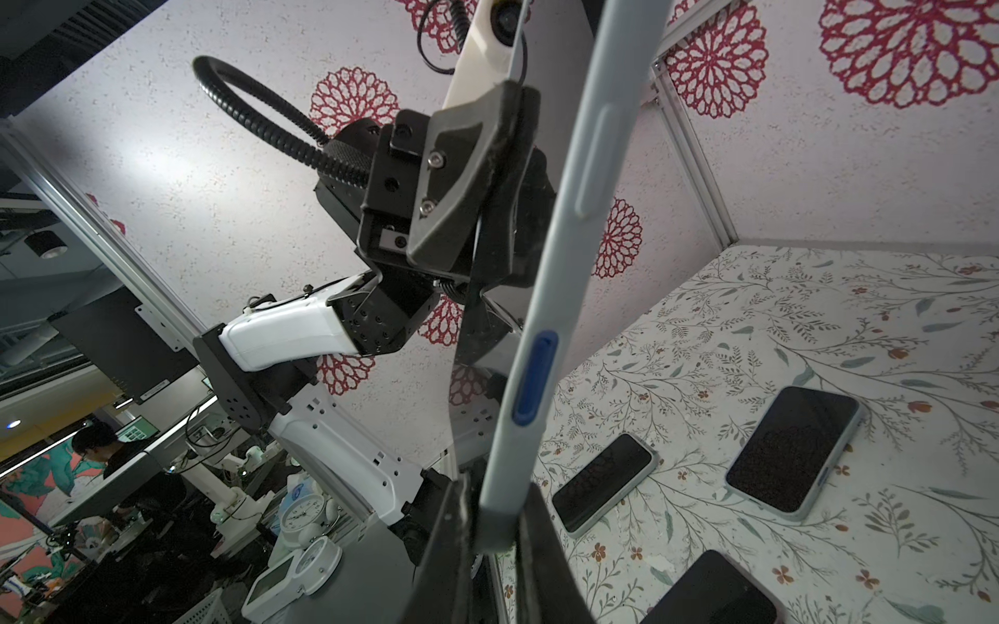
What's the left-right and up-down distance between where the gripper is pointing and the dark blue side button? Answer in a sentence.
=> Slide 0.8 cm right and 4.4 cm up.
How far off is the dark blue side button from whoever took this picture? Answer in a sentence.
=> The camera is 6.9 cm from the dark blue side button.
